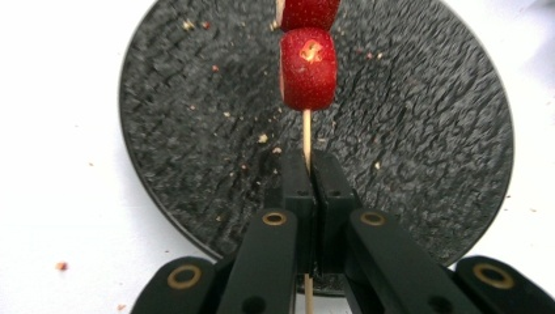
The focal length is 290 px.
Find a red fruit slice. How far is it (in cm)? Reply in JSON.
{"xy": [306, 50], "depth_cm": 9.1}
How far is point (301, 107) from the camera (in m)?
0.098
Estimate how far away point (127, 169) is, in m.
0.143
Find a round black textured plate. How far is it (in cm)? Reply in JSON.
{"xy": [415, 130], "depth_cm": 16.0}
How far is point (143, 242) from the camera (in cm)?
13.2
